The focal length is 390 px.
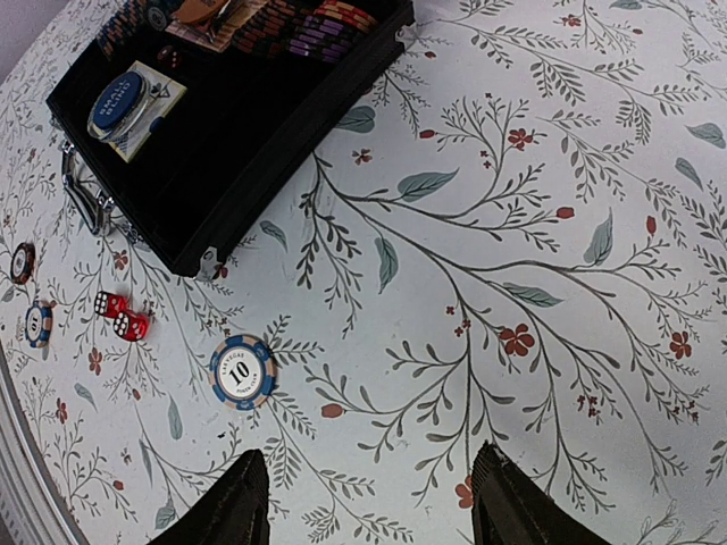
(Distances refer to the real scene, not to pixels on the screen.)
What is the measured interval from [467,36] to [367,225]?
0.143 m

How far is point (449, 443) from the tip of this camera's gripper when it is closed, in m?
0.085

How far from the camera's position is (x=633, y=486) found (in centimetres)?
13.7

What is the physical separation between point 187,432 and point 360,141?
0.193 metres

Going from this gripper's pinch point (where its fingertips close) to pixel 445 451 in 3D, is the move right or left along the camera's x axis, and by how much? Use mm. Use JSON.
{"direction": "right", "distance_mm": 36}

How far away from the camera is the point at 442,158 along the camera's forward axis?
0.196 m

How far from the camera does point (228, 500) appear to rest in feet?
0.220

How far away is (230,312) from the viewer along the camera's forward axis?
20.3cm

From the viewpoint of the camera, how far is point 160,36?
255 millimetres

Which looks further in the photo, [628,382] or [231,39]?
[231,39]

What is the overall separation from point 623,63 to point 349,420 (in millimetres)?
268

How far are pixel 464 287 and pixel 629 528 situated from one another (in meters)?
0.155

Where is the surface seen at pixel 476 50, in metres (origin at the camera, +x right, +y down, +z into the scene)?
(0.069, -0.137, 0.208)

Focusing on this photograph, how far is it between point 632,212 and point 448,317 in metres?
0.113

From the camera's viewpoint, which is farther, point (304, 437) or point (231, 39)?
point (231, 39)

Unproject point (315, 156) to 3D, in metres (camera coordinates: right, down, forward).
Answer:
(-0.029, -0.065, 0.213)

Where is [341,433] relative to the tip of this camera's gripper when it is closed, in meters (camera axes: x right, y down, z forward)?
(-0.013, 0.026, 0.083)

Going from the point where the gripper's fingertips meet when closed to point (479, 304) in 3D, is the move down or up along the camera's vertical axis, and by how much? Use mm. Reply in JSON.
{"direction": "up", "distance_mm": 36}

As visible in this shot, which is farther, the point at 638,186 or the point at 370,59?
the point at 370,59

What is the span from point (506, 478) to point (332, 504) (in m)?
0.129

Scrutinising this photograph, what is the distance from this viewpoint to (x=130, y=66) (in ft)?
0.891

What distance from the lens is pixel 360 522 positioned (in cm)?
16.3

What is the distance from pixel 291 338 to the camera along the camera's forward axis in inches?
7.57

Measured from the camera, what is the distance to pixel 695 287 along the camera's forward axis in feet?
0.494

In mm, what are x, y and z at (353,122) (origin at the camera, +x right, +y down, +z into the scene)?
(-7, -86, 213)
